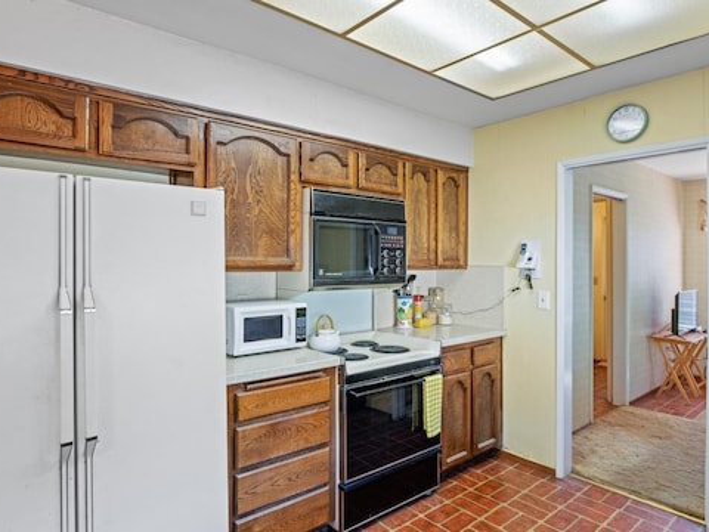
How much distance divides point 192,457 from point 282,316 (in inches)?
33.7

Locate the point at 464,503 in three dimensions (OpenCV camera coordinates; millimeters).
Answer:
(646, 1391, 2746)

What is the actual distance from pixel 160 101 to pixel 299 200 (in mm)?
841

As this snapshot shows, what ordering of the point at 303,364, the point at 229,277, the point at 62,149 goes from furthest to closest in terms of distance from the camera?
the point at 229,277, the point at 303,364, the point at 62,149

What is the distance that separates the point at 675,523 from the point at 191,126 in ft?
10.7

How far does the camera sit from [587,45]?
7.41 ft

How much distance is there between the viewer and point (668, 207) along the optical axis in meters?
5.47

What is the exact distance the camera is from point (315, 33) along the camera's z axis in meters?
2.11

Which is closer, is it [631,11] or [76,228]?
[76,228]

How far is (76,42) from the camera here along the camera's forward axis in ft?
6.17

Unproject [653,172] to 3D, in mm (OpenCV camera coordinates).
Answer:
(3283, -1030, 5126)

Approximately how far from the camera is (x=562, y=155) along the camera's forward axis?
308 centimetres

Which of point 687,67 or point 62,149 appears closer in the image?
point 62,149

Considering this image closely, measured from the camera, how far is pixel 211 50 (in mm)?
2244

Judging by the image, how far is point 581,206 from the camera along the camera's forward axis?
3.91 m

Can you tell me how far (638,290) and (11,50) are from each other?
5.29 metres

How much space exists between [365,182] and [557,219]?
1.31 meters

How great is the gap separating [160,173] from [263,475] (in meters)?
1.58

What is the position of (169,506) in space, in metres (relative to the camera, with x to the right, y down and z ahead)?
(-0.72, 0.93, 1.83)

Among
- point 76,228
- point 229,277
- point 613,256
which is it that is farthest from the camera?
point 613,256

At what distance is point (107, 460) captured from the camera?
168 centimetres

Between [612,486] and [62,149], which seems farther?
[612,486]

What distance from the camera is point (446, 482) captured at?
3.01 m
